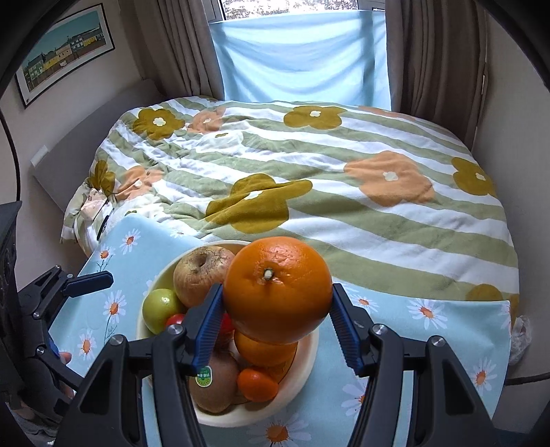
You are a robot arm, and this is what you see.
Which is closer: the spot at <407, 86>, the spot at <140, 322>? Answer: spot at <140, 322>
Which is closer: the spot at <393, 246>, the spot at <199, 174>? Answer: spot at <393, 246>
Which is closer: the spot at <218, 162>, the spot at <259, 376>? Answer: spot at <259, 376>
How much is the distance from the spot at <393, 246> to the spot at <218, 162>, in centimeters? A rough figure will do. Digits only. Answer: 65
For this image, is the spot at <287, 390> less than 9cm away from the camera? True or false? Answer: false
